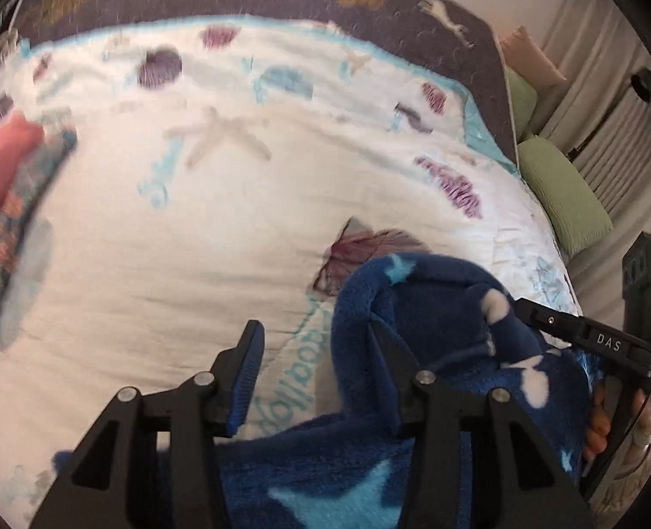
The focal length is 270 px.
Prompt: how far away is the spot at (x=383, y=125) from the camera in this shot
[A] 24 centimeters
[B] 47 centimeters
[C] 12 centimeters
Response: [B] 47 centimeters

Prompt: What's the z-distance of the blue star fleece near (x=445, y=316) from the camera?
[A] 8 centimeters
[B] 4 centimeters
[C] 15 centimeters
Response: [C] 15 centimeters

Prompt: Are the camera and the bare quilt near (x=194, y=257) separated by more than 10 centimeters?
[A] No
[B] Yes
Response: [B] Yes

